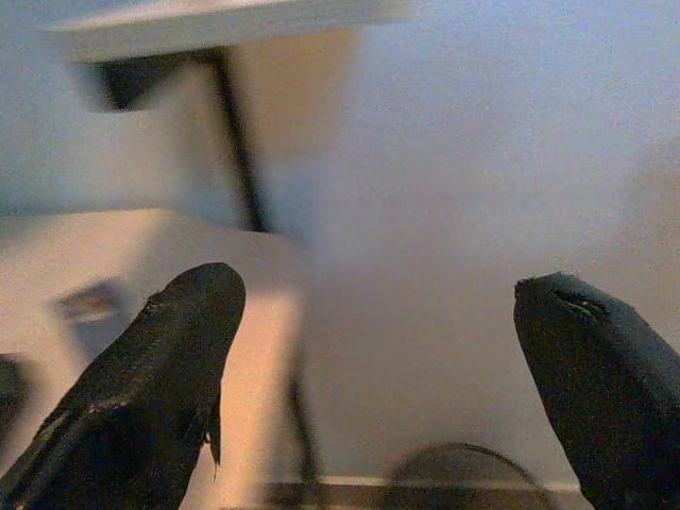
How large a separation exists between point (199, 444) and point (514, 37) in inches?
14.24

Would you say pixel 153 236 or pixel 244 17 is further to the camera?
pixel 153 236

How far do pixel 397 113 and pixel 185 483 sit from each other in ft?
1.135

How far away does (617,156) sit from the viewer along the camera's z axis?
1.293 ft

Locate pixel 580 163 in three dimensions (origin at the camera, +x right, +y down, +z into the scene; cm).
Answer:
(22.0, -8.5, 39.9)

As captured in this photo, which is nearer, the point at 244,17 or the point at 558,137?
the point at 244,17

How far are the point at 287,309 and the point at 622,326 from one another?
26.0 centimetres

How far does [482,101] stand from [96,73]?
294 mm

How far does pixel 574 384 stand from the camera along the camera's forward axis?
0.077 meters

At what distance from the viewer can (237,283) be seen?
9.9 cm

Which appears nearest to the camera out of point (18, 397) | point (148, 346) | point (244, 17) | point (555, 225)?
point (148, 346)

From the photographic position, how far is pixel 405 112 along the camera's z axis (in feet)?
1.215

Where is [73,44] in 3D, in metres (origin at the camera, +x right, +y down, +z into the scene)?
(-0.106, -0.083, 0.169)

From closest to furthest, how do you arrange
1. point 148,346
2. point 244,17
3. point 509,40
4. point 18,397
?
point 148,346 → point 244,17 → point 18,397 → point 509,40

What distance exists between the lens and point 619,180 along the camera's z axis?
0.409 metres

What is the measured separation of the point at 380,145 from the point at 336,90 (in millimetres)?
64

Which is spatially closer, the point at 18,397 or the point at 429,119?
the point at 18,397

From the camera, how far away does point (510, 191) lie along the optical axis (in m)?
0.420

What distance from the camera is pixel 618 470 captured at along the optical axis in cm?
6.6

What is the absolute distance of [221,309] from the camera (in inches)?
3.44

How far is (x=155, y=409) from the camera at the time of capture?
0.061m

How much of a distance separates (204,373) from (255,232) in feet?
1.025

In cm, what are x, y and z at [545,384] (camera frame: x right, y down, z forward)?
(4.1, 2.6, 8.7)
